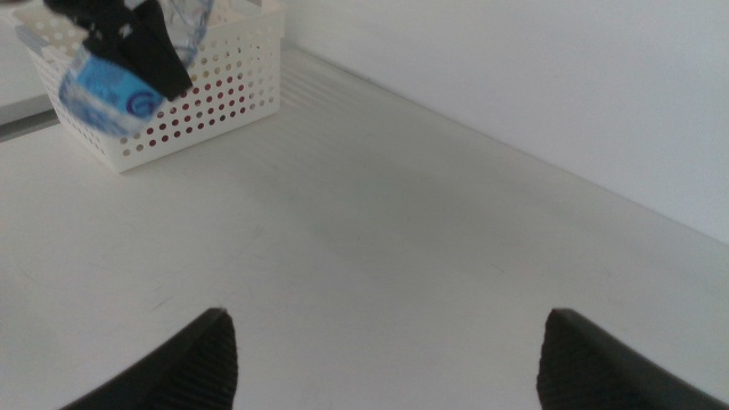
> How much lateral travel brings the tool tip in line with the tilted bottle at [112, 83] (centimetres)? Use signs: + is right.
-18.1
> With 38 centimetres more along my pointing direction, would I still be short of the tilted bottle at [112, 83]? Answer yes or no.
no
